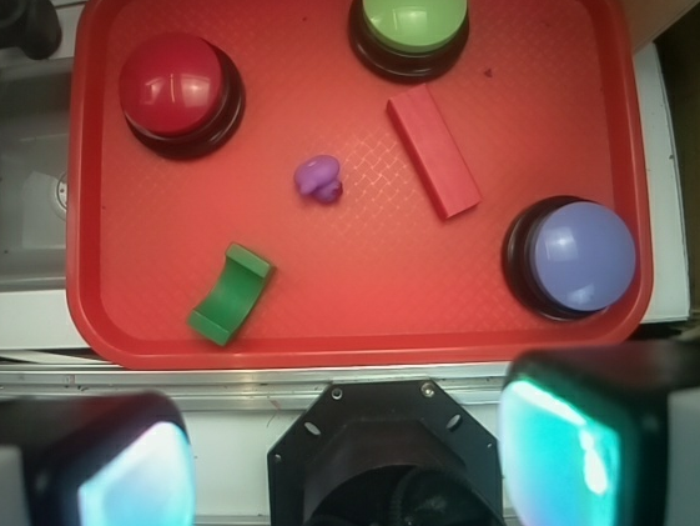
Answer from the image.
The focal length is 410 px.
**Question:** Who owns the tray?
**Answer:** The photo doesn't show who owns it, so I can't tell.

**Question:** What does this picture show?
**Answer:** A robot's camera looks down at a red tray holding three domed buttons, two blocks and a small purple object, with the gripper visible at the bottom edge.

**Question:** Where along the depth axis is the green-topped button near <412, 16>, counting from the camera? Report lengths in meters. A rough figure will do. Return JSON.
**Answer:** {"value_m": 0.27}

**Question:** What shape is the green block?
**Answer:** It is a curved arch, like a small bridge.

